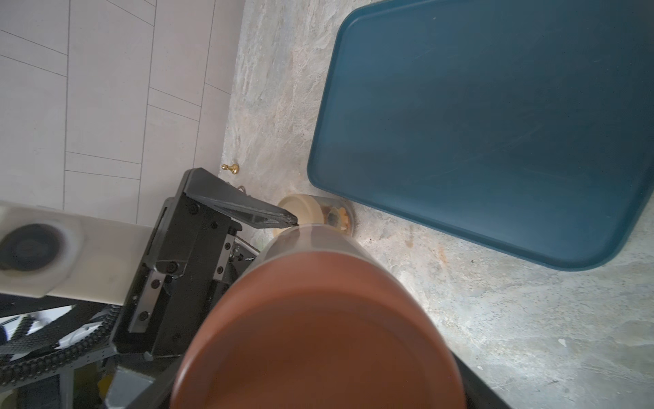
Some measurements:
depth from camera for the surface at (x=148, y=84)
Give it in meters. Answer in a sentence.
The surface at (x=148, y=84) appears at a camera distance of 0.551 m.
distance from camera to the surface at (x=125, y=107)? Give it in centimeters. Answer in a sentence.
Relative to the camera, the surface at (x=125, y=107) sits at a depth of 53.4 cm.
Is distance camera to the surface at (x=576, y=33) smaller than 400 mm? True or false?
True
